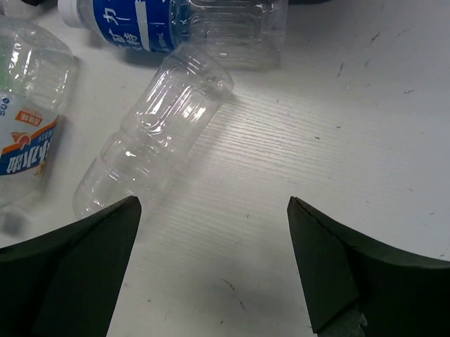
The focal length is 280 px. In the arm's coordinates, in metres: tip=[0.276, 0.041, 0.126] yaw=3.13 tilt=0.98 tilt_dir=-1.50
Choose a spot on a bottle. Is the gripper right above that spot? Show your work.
Bottle: pixel (157, 135)
Going straight down, the gripper lands at: (233, 200)
Error right in the image: about -0.077 m
Error up in the image: about 0.065 m
Image right, in the arm's axes = (cos(yaw), sin(yaw)) = (cos(3.13), sin(3.13)) = (-1.000, 0.012)
Image up, in the arm's axes = (-sin(yaw), cos(yaw)) = (-0.012, -1.000)
Move = error right * image right + error up * image up = -0.077 * (-1.000, 0.012) + 0.065 * (-0.012, -1.000) = (0.076, -0.066) m
Target = tip + move = (0.276, 0.041) + (0.076, -0.066) = (0.352, -0.025) m
Distance to move = sqrt(0.076^2 + (-0.066)^2) = 0.101 m
Lined up (within 0.02 m)? 0.101 >= 0.02, so no
